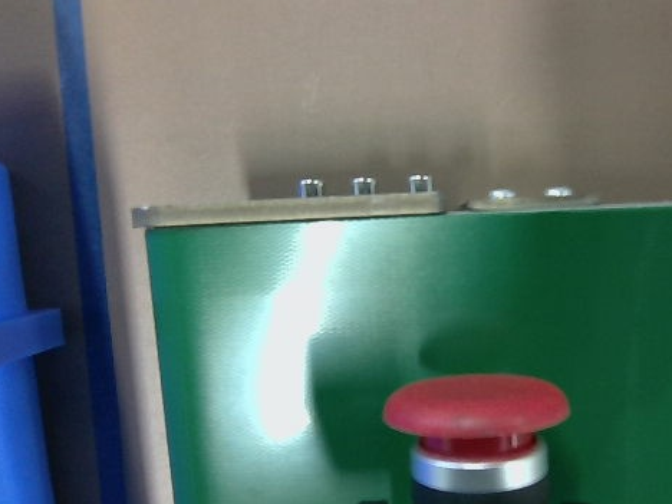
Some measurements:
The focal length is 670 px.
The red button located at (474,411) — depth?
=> ~5.4 in.
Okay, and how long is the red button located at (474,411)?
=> ~1.6 in.
